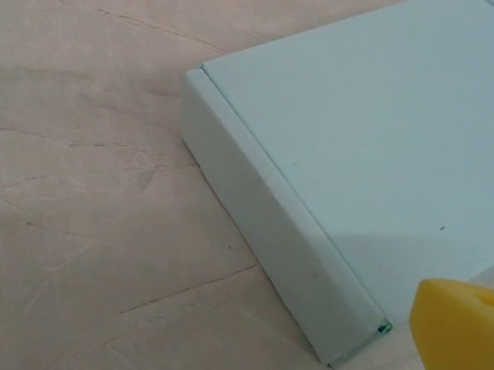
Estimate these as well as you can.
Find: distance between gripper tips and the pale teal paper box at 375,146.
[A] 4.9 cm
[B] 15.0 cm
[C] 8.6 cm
C
